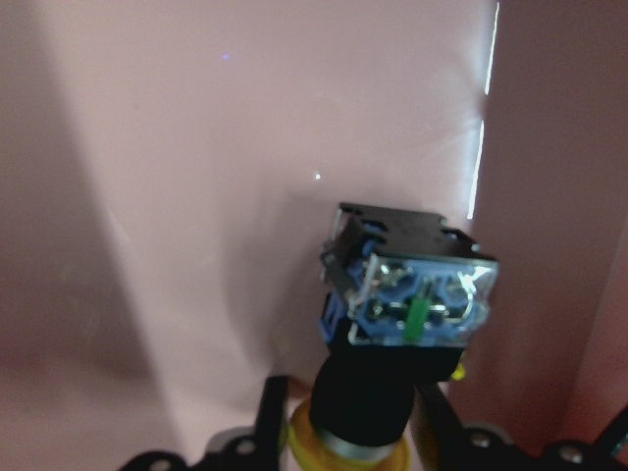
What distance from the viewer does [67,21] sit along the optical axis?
9.0cm

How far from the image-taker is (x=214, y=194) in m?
0.114

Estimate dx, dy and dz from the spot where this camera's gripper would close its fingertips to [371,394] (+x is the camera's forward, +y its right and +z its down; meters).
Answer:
(-0.043, 0.002, -0.017)

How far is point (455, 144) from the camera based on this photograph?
0.121 metres

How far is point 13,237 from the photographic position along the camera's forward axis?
0.356 ft

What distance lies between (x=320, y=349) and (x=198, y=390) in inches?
1.59

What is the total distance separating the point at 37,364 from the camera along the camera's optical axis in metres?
0.127

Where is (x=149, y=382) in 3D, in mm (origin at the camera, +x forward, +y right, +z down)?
(138, -50, 44)

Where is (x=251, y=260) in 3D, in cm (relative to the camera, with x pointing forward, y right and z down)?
(12.5, -1.7, 0.6)

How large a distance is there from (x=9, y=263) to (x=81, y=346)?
0.031 m

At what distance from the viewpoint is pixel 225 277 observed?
12.6 centimetres

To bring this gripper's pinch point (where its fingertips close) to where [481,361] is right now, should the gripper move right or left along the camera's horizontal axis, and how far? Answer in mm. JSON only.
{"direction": "right", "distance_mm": 49}

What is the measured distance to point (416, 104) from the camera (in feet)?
0.373

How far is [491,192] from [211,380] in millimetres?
102

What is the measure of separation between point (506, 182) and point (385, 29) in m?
0.057

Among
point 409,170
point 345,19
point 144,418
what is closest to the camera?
point 345,19

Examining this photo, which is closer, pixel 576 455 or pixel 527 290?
pixel 576 455

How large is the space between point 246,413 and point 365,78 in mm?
113

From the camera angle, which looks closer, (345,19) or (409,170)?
(345,19)

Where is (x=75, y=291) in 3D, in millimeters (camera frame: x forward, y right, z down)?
(119, -63, 14)

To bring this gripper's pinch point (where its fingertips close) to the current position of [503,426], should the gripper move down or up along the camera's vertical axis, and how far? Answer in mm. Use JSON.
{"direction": "down", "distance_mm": 22}

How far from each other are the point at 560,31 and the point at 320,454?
128 mm

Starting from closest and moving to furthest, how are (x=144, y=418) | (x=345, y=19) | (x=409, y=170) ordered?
(x=345, y=19), (x=409, y=170), (x=144, y=418)

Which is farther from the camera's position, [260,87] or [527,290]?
[527,290]

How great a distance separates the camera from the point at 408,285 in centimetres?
10.4

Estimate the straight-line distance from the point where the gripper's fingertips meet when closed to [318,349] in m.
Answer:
0.028

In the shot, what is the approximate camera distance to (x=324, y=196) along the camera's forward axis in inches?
4.74
